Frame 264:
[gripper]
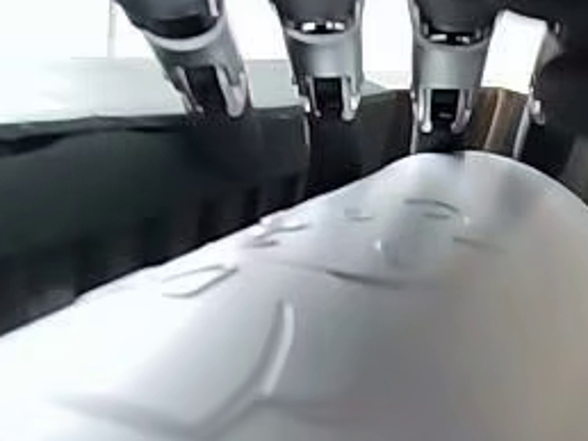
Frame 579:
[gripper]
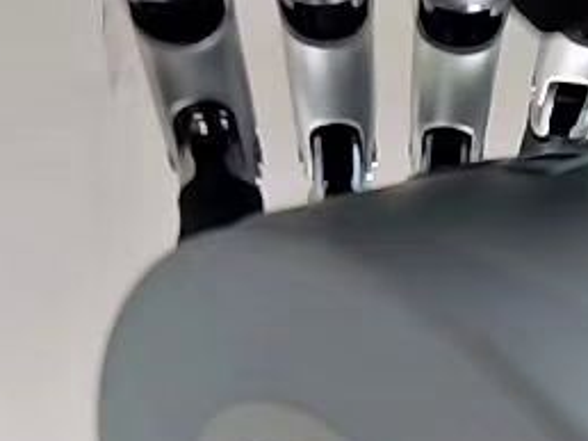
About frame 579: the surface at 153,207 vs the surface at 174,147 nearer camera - The surface at 174,147.
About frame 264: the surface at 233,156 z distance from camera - 17 cm.
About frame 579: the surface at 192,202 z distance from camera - 14 cm.
